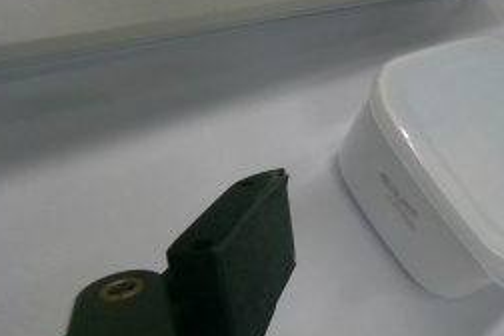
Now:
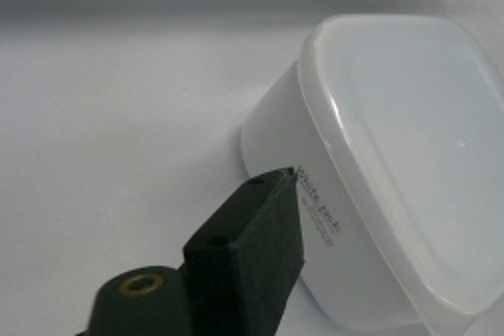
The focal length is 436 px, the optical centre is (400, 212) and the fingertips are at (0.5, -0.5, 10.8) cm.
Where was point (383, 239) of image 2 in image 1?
[450, 216]
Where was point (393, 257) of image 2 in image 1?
[461, 229]
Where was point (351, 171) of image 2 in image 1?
[418, 169]
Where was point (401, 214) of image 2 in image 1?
[462, 197]
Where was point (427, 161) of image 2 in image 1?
[480, 154]
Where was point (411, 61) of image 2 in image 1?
[458, 78]
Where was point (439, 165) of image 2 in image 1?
[492, 156]
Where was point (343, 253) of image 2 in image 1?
[423, 233]
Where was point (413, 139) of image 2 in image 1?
[466, 139]
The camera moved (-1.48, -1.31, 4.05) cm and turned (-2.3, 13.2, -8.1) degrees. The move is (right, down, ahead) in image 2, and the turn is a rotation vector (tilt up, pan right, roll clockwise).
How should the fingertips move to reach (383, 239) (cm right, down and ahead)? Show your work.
In image 1: (450, 216)
Lens distortion: small
Without the rotation = (450, 216) rotated by (2.3, -13.2, 8.1) degrees = (350, 198)
Parallax in y = 198 - 239 = -41 px
Pixels from centre = 198 - 212 = -14 px
Depth = (focal length * move down - pixels from centre * move ahead) / parallax = (436 * (-1.31) - (-14) * 4.05) / (-41) = (-571.16 - (-56.7)) / (-41) = -514.46 / (-41) = 12.5 cm
Right of the camera = (x - centre x) * depth / focal length = (383 - 400) * 12.5 / 436 = -0.5 cm
Down from the camera = (y - centre y) * depth / focal length = (239 - 212) * 12.5 / 436 = 0.8 cm
Offset = (right, down, depth) - fingertips = (-0.5, 0.8, 12.5) - (0.5, -0.5, 10.8) = (-1.0, 1.3, 1.7) cm
Between the fingers? maybe
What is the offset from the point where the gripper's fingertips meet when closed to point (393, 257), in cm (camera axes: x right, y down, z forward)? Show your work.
In image 1: (461, 229)
Lens distortion: small
Without the rotation = (461, 229) rotated by (2.3, -13.2, 8.1) degrees = (359, 213)
Parallax in y = 213 - 257 = -44 px
Pixels from centre = 213 - 212 = 1 px
Depth = (focal length * move down - pixels from centre * move ahead) / parallax = (436 * (-1.31) - 1 * 4.05) / (-44) = (-571.16 - 4.05) / (-44) = -575.21 / (-44) = 13.1 cm
Right of the camera = (x - centre x) * depth / focal length = (393 - 400) * 13.1 / 436 = -0.2 cm
Down from the camera = (y - centre y) * depth / focal length = (257 - 212) * 13.1 / 436 = 1.4 cm
Offset = (right, down, depth) - fingertips = (-0.2, 1.4, 13.1) - (0.5, -0.5, 10.8) = (-0.7, 1.9, 2.3) cm
Between the fingers? no
